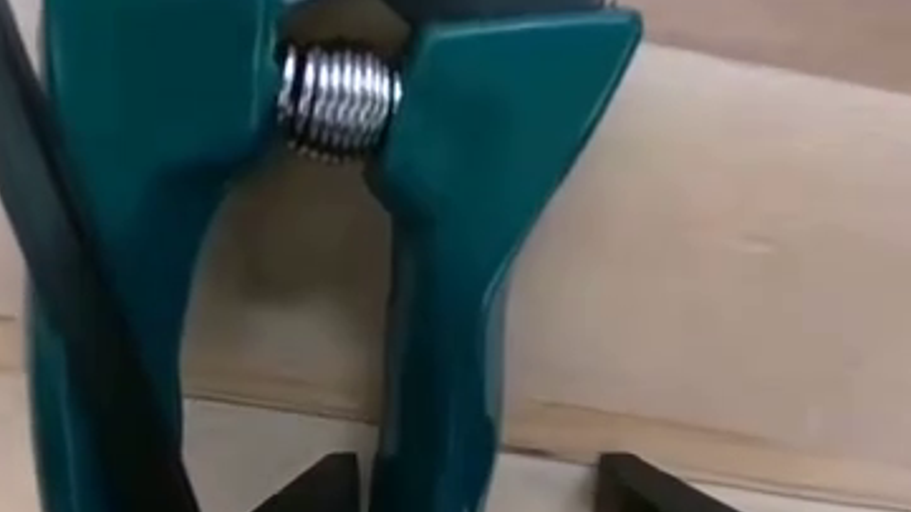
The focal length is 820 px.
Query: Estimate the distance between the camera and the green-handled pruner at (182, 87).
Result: 70 millimetres
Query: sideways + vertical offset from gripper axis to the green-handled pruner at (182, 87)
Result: left 30 millimetres, up 52 millimetres
